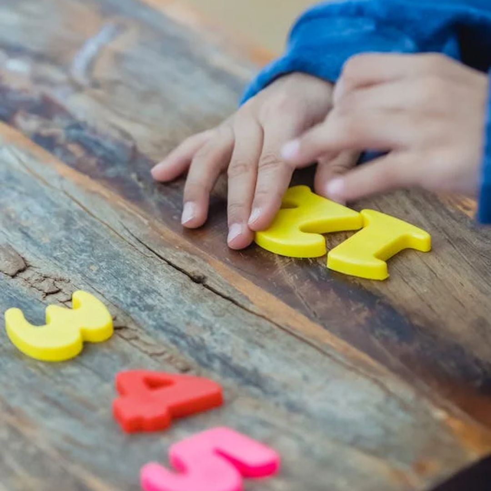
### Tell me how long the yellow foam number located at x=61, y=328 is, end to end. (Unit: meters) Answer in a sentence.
The longest measurement of the yellow foam number located at x=61, y=328 is around 0.035 m.

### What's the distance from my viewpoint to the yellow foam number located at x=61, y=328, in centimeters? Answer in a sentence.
The estimated depth of the yellow foam number located at x=61, y=328 from the camera is 43.0 cm.

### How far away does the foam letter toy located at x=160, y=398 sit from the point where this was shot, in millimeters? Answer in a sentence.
The foam letter toy located at x=160, y=398 is at a depth of 402 mm.

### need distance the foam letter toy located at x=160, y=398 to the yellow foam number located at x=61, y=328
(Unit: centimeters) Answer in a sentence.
As the crow flies, the foam letter toy located at x=160, y=398 to the yellow foam number located at x=61, y=328 is 5.0 cm.

